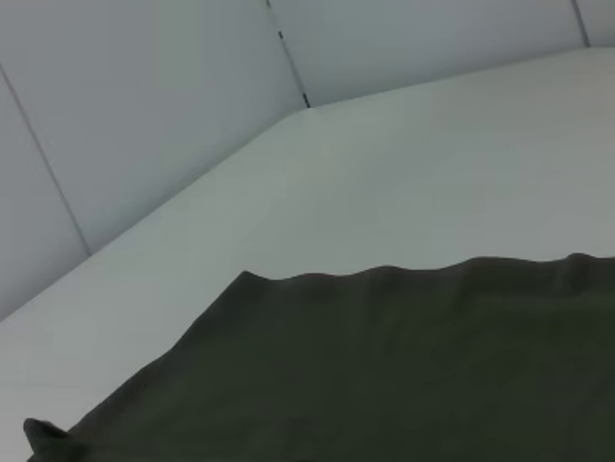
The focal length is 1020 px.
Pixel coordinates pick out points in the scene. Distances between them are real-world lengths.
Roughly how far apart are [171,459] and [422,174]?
39.0cm

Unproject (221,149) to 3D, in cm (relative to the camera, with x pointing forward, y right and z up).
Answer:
(120.4, -10.2, 9.7)

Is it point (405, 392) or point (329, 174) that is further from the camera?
point (329, 174)

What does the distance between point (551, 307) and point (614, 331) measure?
0.167 ft

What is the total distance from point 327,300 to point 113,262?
36.0 cm

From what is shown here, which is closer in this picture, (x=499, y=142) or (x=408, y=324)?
(x=408, y=324)

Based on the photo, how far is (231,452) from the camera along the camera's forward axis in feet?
1.864

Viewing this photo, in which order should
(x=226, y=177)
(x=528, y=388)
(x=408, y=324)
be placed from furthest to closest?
1. (x=226, y=177)
2. (x=408, y=324)
3. (x=528, y=388)

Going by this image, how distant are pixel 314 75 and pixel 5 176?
0.430 meters

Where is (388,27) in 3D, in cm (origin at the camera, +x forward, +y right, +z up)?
(115.6, 9.1, 23.0)

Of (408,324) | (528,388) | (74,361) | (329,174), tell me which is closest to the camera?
(528,388)

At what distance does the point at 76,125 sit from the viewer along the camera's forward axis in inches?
41.70

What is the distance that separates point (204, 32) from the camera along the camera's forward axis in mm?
1187

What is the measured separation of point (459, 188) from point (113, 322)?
301 mm

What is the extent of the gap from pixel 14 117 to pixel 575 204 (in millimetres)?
568

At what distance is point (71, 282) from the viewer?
999 millimetres

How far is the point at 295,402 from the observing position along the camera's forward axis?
59.4 cm

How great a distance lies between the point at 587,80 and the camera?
946 millimetres

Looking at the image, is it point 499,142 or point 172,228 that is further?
point 172,228

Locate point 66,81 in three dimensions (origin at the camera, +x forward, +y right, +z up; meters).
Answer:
(1.050, -0.253, 0.156)

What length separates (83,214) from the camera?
1.065m

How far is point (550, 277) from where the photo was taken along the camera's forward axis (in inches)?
24.38

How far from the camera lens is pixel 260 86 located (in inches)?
49.20
